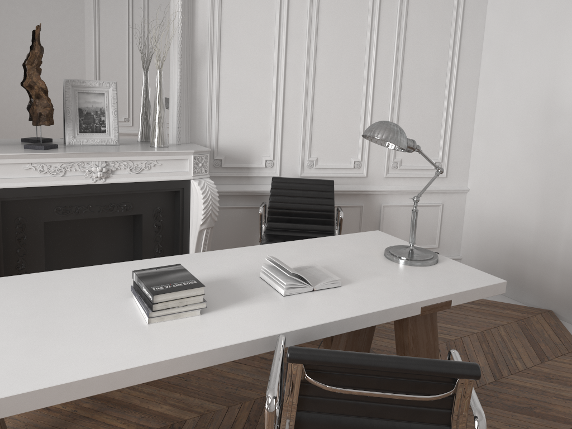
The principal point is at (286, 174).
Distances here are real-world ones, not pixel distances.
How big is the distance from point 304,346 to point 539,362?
144 centimetres

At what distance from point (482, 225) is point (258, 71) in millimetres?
2360

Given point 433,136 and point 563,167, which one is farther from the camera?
point 433,136

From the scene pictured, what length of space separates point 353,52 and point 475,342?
232 centimetres

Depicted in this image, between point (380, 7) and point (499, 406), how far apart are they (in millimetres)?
2927

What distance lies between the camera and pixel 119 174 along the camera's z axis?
10.2ft

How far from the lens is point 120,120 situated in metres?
3.44

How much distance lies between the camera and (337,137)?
406cm

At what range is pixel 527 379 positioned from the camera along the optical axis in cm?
283

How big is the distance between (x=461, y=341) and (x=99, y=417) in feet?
7.32

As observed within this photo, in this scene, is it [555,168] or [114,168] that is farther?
[555,168]

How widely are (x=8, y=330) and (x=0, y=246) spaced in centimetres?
148

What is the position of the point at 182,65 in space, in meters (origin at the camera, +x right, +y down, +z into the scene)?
(-0.75, -0.79, 3.58)

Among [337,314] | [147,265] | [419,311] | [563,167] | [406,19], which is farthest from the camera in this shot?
[406,19]

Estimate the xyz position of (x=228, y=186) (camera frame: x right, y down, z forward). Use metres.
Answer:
(-0.45, 0.09, 3.88)

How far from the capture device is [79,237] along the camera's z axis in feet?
11.3

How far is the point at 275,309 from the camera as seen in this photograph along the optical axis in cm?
185

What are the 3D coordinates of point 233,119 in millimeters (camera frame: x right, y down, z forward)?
(-409, -427, 3824)

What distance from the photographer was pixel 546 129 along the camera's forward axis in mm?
3790

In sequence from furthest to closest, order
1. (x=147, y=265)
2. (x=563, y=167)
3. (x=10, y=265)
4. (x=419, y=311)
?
(x=563, y=167) > (x=10, y=265) > (x=147, y=265) > (x=419, y=311)

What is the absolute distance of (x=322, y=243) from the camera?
8.90ft

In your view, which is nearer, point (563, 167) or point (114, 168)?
point (114, 168)

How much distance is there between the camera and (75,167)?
118 inches
